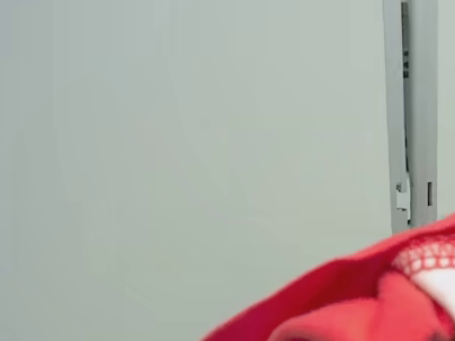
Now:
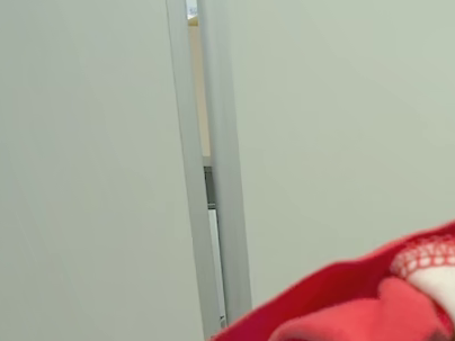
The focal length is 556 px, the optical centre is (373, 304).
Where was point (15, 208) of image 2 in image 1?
[224, 41]
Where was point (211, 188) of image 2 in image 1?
[404, 30]
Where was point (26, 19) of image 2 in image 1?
out of view
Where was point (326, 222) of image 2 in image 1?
out of view
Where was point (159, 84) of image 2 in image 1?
out of view
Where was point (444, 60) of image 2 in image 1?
out of view
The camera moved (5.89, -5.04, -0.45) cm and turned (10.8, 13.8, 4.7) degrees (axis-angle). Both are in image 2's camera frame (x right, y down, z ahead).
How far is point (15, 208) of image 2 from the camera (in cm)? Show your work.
In image 1: (224, 41)
Lens distortion: too large to triangulate
Estimated depth ≈ 56.9 cm
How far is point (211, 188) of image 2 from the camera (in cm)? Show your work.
In image 1: (404, 30)
Lens distortion: small
Without the rotation = (404, 30) rotated by (-10.8, -13.8, -4.7) degrees = (254, 151)
Disparity in x = 254 − 211 = 43 px
Pixels from centre = 254 − 373 = -119 px
Depth = (focal length × move right − pixels from centre × move ahead) ÷ disparity = (556 × 5.89 − (-119) × (-0.45)) ÷ 43 = (3274.84 − 53.55) ÷ 43 = 3221.29 ÷ 43 = 74.9 cm
